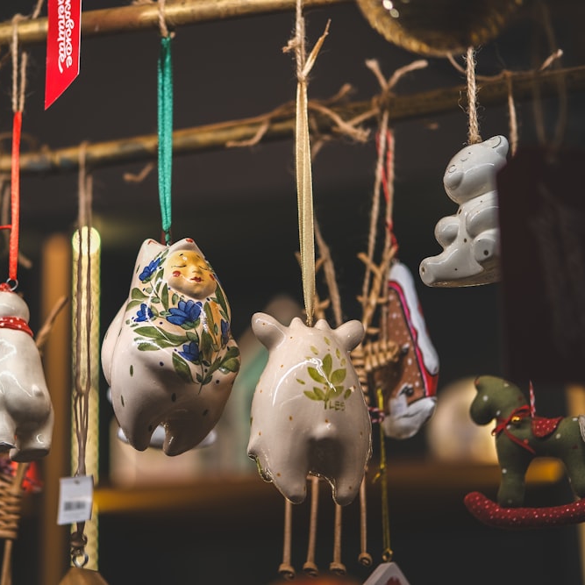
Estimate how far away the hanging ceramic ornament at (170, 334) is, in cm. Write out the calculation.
Edge pixels: (147, 239), (191, 450)
Actual size ~ 9.9 cm
Size in the image = sqrt((191 - 147)**2 + (450 - 239)**2) = 216 px
Focal length ~ 2130 px
Depth = focal length * actual size / size in the image = 2130 * 9.9 / 216 = 97.6 cm
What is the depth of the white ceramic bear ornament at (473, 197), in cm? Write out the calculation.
Edge pixels: (470, 144), (459, 287)
Actual size ~ 6.8 cm
Size in the image = sqrt((470 - 459)**2 + (287 - 144)**2) = 143 px
Depth = focal length * actual size / size in the image = 2130 * 6.8 / 143 = 101.3 cm
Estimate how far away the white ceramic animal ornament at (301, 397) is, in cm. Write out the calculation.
Edge pixels: (301, 320), (294, 504)
Actual size ~ 8.3 cm
Size in the image = sqrt((301 - 294)**2 + (504 - 320)**2) = 184 px
Depth = focal length * actual size / size in the image = 2130 * 8.3 / 184 = 96.1 cm
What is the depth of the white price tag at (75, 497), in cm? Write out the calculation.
Edge pixels: (75, 476), (75, 523)
Actual size ~ 2.4 cm
Size in the image = 523 - 476 = 47 px
Depth = focal length * actual size / size in the image = 2130 * 2.4 / 47 = 108.8 cm
